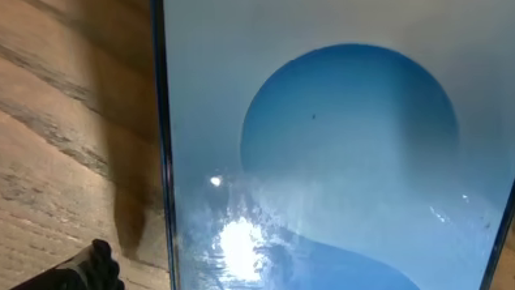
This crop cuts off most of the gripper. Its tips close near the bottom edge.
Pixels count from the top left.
[request] Say the move that gets the fingers lined up with the phone seen at 364,15.
1. right 8 mm / down 58 mm
2. right 8 mm / up 58 mm
[reply] 2
[request] Tell me how far into the scene the phone seen at 364,15 sits, measured from the camera.
1. 36 mm
2. 18 mm
3. 72 mm
4. 9 mm
[reply] 3
